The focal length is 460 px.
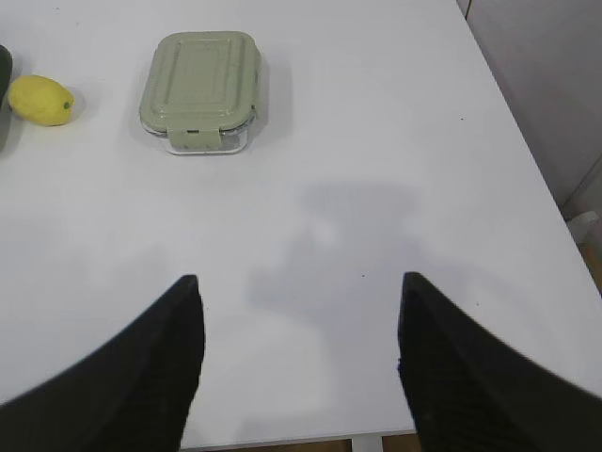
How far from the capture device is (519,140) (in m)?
0.460

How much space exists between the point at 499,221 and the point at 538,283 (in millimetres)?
62

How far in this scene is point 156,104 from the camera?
16.34 inches

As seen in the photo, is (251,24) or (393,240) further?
(251,24)

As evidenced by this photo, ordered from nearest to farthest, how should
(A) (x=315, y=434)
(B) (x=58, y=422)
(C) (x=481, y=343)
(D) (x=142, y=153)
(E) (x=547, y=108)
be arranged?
(B) (x=58, y=422), (C) (x=481, y=343), (A) (x=315, y=434), (D) (x=142, y=153), (E) (x=547, y=108)

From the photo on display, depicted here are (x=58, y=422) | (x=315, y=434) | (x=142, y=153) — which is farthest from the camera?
(x=142, y=153)

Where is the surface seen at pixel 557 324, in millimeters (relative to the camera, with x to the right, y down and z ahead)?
(192, 87, 352)

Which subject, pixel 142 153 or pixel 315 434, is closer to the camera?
pixel 315 434

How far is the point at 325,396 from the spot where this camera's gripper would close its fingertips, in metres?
0.229

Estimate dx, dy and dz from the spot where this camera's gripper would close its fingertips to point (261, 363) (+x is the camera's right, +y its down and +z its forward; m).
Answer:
(-0.030, 0.087, 0.216)

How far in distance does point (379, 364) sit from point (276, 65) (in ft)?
1.144

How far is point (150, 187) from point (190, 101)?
3.48 inches

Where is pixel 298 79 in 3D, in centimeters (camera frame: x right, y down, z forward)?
(-0.5, -14.4, 51.5)

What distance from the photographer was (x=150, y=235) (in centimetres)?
40.0

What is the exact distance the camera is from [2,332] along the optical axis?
35.3 cm

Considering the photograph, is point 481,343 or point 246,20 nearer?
point 481,343

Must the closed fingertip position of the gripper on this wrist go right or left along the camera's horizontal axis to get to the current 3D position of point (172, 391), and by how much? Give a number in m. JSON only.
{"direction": "left", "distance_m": 0.025}

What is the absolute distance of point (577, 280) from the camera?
37.3 cm

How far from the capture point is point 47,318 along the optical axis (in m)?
0.359

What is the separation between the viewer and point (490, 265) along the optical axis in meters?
0.381

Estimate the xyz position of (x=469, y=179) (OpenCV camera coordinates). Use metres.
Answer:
(0.155, -0.028, 0.432)

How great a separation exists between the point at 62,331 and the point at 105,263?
0.201 feet

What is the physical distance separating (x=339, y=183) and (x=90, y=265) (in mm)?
226

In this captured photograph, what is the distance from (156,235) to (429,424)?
1.120ft

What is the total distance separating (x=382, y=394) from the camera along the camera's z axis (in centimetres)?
32.4

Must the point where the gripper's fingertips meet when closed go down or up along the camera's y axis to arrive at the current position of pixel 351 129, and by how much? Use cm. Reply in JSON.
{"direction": "up", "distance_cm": 10.7}

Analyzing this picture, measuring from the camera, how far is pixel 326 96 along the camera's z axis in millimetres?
499
